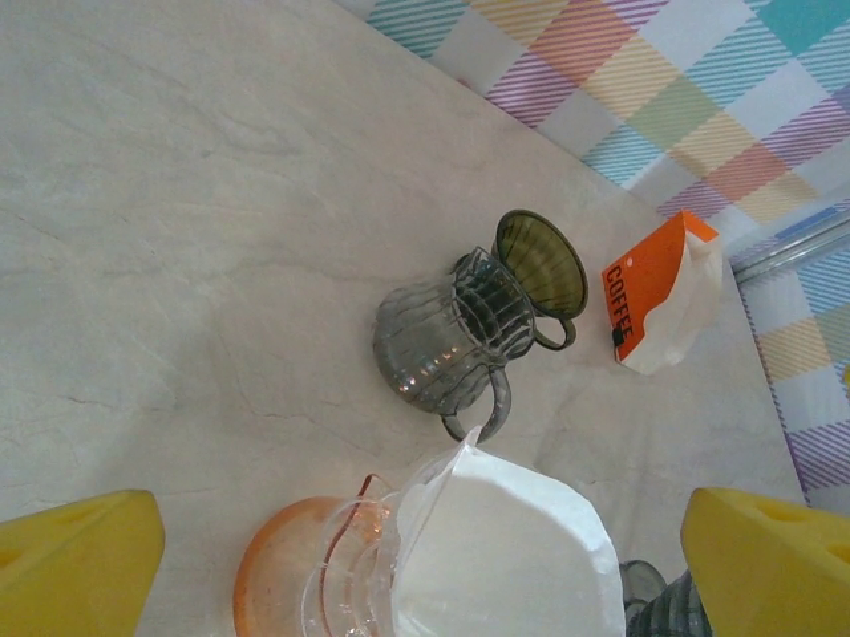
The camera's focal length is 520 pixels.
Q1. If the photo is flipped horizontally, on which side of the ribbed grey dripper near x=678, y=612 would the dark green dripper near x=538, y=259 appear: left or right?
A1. Right.

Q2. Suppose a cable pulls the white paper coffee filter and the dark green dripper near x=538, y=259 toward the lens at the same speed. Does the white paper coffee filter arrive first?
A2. Yes.

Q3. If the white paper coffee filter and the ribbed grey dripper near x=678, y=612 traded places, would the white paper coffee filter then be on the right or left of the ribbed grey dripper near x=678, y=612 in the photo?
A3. Right.

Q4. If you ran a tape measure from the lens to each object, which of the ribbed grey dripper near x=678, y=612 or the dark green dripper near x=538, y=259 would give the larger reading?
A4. The dark green dripper.

